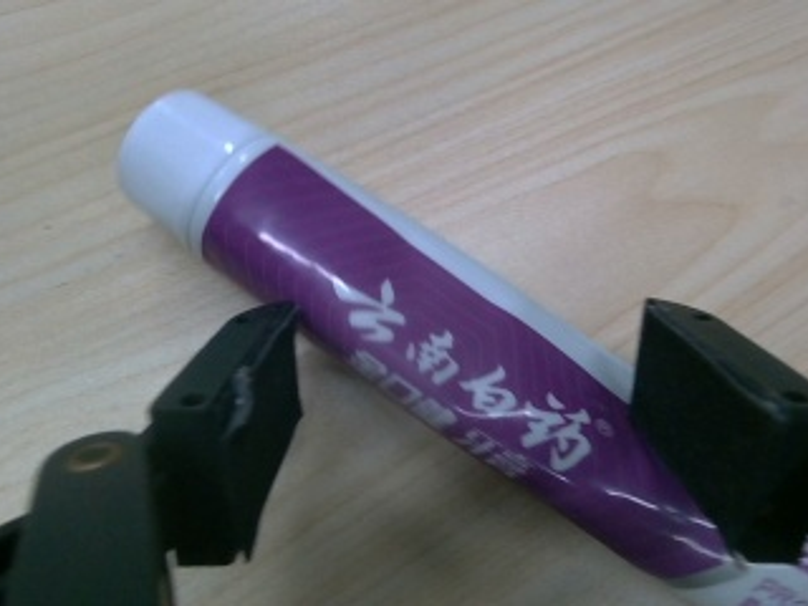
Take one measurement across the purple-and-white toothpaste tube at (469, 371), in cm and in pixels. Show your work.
Real span ≈ 2.9 cm
Opposite edges: (433, 426), (521, 296)
Span in the image = √((521 - 433)² + (426 - 296)²) = 157 px
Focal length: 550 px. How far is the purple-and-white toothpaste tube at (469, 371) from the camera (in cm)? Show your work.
Depth = focal length × real span / span in the image = 550 × 2.9 / 157 = 10.2 cm
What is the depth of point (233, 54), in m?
0.139
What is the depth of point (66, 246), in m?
0.125
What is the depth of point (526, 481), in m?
0.101
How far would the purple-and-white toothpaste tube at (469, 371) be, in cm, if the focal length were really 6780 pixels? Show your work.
Depth = focal length × real span / span in the image = 6780 × 2.9 / 157 = 125.2 cm
